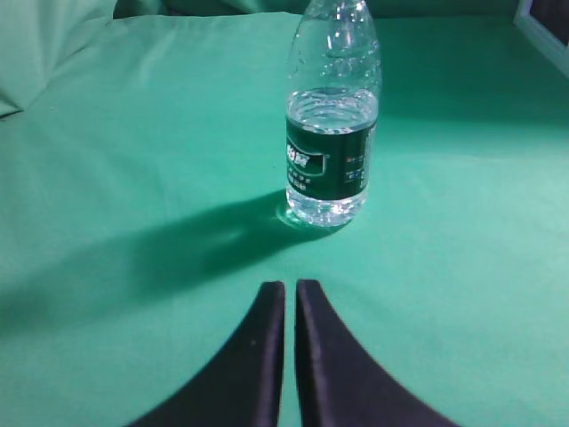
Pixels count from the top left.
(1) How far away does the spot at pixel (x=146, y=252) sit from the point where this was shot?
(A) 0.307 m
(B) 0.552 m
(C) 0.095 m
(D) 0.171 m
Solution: (A) 0.307 m
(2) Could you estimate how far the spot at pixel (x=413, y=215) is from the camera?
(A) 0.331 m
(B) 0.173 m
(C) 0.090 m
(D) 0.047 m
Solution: (A) 0.331 m
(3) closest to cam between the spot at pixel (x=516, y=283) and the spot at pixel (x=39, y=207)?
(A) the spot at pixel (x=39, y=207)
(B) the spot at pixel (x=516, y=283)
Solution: (B) the spot at pixel (x=516, y=283)
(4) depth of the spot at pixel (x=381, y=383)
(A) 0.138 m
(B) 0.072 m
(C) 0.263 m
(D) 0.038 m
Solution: (B) 0.072 m
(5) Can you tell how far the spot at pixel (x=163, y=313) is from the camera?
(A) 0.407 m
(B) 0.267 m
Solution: (B) 0.267 m
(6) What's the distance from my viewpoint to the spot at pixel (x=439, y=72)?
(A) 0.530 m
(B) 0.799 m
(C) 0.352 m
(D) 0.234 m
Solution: (A) 0.530 m
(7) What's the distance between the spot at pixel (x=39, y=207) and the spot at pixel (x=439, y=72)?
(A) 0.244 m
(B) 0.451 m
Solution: (B) 0.451 m
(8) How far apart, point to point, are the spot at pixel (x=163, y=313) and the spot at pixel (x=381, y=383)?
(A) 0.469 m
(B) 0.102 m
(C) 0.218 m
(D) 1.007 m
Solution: (C) 0.218 m
